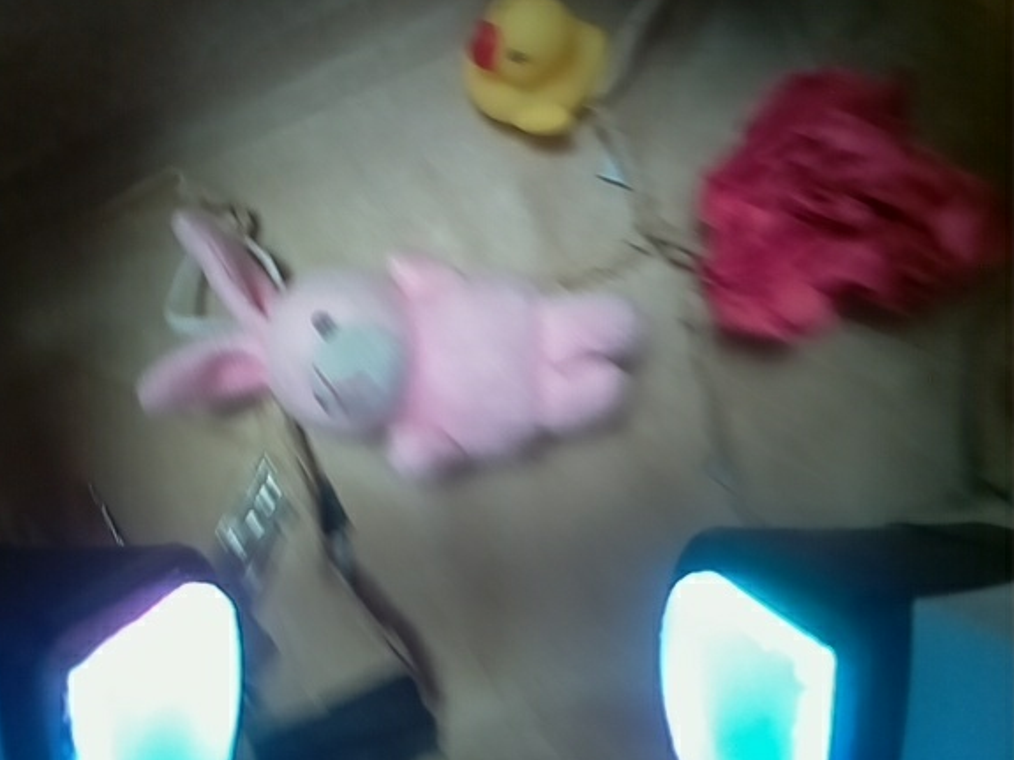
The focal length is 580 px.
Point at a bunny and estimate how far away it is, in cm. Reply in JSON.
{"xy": [420, 364], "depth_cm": 11.9}
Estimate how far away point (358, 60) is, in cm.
15.0
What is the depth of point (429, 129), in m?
0.15
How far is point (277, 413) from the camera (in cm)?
14.6
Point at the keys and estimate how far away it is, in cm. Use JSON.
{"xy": [251, 514], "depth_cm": 14.7}
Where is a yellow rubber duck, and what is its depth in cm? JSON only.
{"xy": [533, 64], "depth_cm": 12.6}
